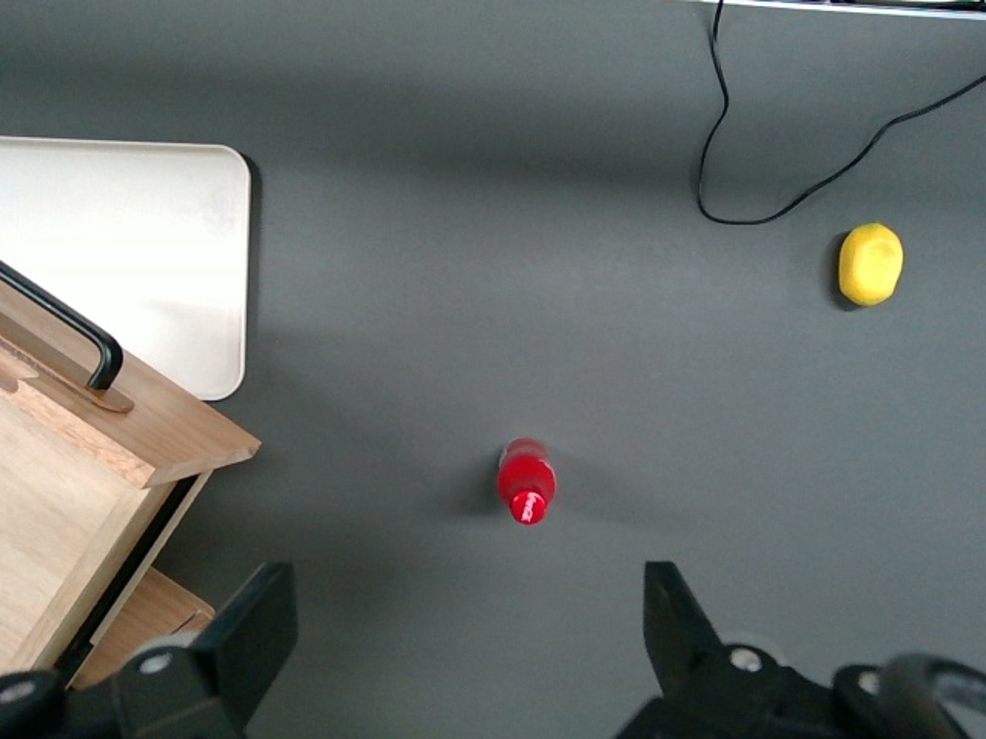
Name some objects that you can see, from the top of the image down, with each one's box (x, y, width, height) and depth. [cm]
white tray: [0, 137, 251, 263]; 62.9 cm
yellow lemon: [838, 223, 65, 83]; 58.7 cm
wooden box: [0, 285, 259, 389]; 42.7 cm
red bottle: [498, 439, 58, 86]; 48.7 cm

